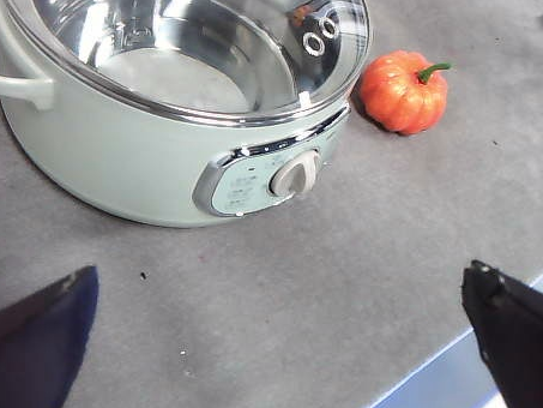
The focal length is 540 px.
### Nearest to the fingers out of the knob at (294, 179) and the pot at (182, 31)?
The knob

### Forward distance along the gripper's axis, fingertips to the pumpkin?
Approx. 38.8 centimeters

### Sighting down the gripper, is the pumpkin within 4.9 centimeters of that line? Yes or no?
No

